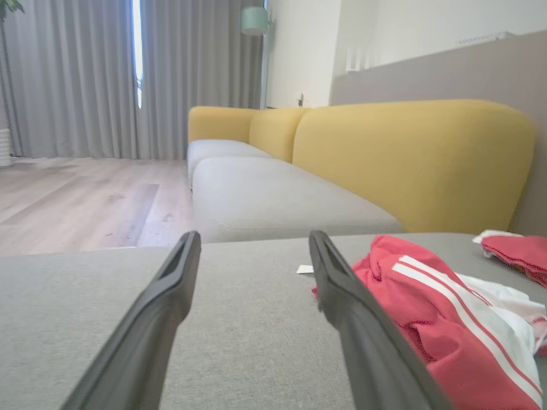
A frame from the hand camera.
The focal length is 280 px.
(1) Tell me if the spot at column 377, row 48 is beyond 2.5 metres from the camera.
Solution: No
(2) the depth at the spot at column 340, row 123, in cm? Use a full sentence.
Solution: Along the camera's viewing axis, the spot at column 340, row 123 is 128 centimetres out.
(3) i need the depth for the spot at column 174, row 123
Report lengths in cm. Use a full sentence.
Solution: The camera sees the spot at column 174, row 123 at a depth of 350 centimetres.
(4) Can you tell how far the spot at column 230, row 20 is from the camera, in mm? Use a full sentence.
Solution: From where the picture was taken, the spot at column 230, row 20 is about 3369 millimetres away.
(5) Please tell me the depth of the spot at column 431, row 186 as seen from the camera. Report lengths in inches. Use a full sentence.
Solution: The spot at column 431, row 186 appears at a camera distance of 31 inches.
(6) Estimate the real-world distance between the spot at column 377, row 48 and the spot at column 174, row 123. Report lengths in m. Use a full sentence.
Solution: The vector from the spot at column 377, row 48 to the spot at column 174, row 123 has a length of 2.50 metres.
